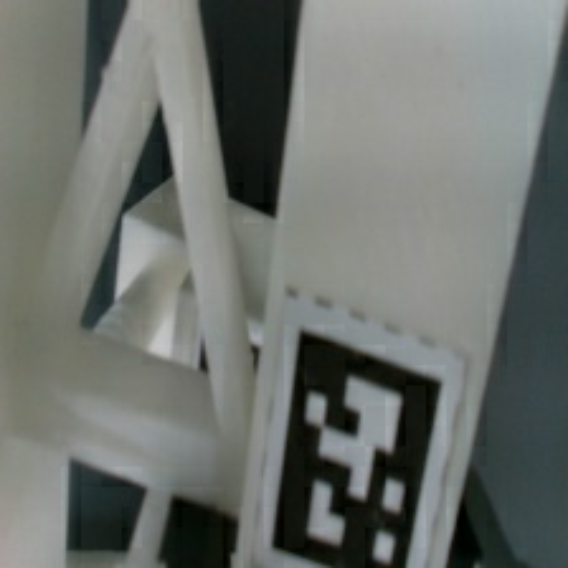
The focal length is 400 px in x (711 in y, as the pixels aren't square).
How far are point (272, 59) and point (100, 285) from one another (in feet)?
0.412

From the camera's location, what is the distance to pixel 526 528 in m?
0.251

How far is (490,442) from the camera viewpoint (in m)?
0.242

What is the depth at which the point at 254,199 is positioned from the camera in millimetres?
228

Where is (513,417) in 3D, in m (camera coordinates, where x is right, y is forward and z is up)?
(0.134, 0.240, -0.046)

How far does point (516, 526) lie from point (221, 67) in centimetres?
23.6

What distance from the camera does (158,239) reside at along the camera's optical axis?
15.7cm

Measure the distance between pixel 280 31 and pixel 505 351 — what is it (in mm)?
165

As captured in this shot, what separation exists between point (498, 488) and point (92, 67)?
0.899 feet

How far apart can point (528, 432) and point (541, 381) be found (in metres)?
0.019

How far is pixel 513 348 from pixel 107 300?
23.8 centimetres

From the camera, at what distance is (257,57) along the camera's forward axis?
21.7cm

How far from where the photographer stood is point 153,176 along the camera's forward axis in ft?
0.747

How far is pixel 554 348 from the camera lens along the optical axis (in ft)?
0.767

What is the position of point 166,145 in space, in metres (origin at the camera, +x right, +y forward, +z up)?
(-0.069, 0.226, 0.042)

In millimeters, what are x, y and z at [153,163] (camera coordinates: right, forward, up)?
(-76, 227, 37)

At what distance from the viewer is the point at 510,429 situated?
0.791 ft

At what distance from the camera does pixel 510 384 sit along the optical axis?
0.237 metres
